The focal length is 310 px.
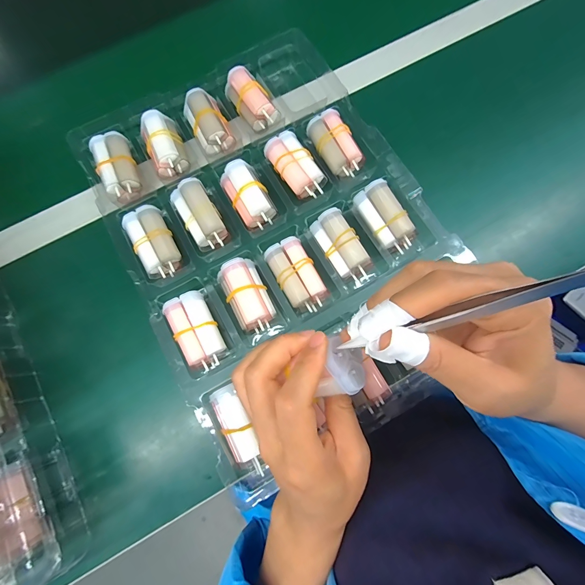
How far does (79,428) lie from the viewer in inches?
11.58

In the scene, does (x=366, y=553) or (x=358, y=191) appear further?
(x=358, y=191)

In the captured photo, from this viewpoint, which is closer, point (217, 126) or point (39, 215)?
point (217, 126)

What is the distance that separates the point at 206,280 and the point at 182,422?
128mm

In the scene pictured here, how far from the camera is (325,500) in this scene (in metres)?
0.175

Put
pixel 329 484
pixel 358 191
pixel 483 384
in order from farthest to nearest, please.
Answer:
1. pixel 358 191
2. pixel 329 484
3. pixel 483 384

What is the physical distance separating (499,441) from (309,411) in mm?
144

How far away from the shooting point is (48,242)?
359 mm

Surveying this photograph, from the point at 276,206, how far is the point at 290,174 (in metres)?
0.034

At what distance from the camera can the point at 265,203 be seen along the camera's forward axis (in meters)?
0.305

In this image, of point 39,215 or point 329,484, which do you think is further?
point 39,215

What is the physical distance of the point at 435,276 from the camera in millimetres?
144

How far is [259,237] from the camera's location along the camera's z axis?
326 mm

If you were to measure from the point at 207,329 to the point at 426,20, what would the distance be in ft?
5.112

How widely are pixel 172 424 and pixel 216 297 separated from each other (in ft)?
0.385

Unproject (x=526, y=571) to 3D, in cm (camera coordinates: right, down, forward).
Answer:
(11.1, 13.3, 15.0)

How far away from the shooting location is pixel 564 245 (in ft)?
1.052

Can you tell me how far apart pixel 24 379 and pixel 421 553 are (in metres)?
0.337

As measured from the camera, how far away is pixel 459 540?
0.169 meters

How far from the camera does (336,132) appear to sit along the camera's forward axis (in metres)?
0.313

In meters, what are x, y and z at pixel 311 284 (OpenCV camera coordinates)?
(0.017, -0.007, 0.281)

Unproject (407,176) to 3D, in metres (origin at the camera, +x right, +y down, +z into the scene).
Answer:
(0.112, -0.113, 0.307)

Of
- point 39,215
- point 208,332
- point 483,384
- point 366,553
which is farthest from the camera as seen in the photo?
point 39,215
